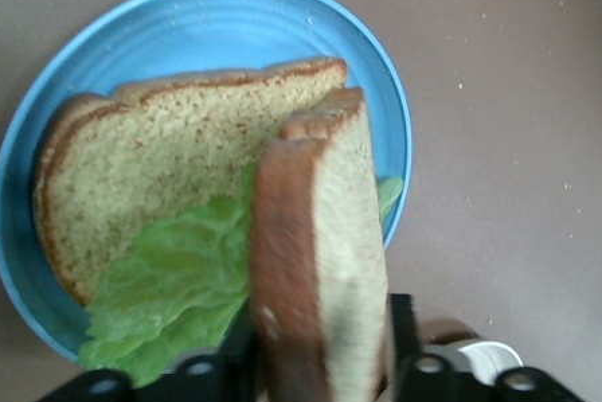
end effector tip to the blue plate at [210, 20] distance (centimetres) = 14.2
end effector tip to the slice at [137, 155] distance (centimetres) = 11.0
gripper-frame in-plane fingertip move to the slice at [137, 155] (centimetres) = left 8.3 / up 4.6
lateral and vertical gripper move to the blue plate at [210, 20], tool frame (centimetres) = left 5.8 / up 10.3
